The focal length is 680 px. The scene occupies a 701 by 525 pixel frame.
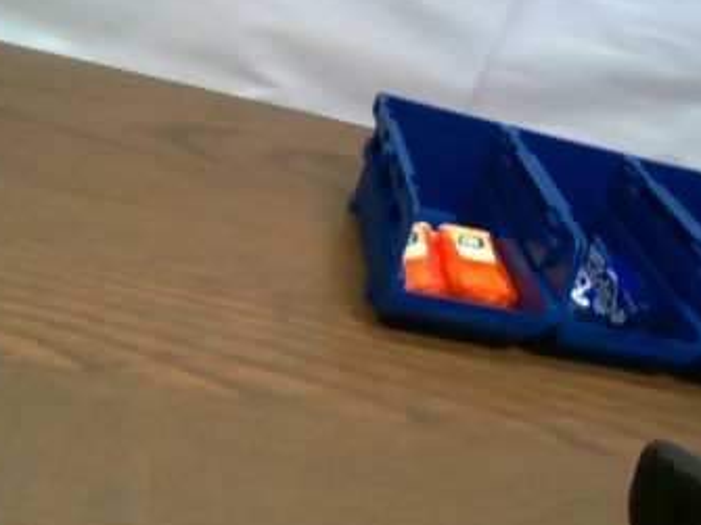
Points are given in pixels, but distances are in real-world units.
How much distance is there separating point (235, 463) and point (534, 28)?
454 millimetres

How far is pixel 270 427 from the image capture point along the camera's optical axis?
0.314 meters

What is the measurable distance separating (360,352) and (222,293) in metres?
0.083

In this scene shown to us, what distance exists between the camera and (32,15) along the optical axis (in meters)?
0.552

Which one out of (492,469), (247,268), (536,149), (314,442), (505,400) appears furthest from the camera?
(536,149)

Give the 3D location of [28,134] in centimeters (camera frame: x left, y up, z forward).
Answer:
(22.4, 8.8, 44.9)

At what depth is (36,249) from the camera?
360mm

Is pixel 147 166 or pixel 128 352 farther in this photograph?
pixel 147 166

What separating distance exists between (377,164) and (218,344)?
16.7 cm

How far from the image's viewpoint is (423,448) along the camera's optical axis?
0.333 meters

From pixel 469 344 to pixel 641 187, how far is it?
0.589 feet

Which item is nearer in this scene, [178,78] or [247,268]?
[247,268]

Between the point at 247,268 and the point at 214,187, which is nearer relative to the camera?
the point at 247,268

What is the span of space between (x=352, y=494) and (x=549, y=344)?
166 millimetres

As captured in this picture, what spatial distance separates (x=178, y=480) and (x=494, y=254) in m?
0.243

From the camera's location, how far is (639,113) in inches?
25.19

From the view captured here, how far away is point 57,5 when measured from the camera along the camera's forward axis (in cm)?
54.8

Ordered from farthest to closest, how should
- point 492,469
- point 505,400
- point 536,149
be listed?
point 536,149, point 505,400, point 492,469

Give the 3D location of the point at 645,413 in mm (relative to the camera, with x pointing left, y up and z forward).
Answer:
(-168, -86, 408)

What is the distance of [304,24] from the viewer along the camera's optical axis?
56.5cm

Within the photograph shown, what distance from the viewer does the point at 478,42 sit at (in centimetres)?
58.1

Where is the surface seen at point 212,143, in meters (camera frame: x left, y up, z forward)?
(0.108, 0.093, 0.519)

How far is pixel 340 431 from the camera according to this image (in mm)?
325
